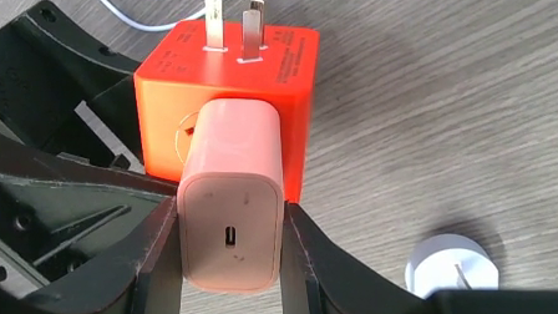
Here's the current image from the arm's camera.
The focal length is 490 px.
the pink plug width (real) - 3 cm.
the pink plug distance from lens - 13 cm.
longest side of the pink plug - 6 cm.
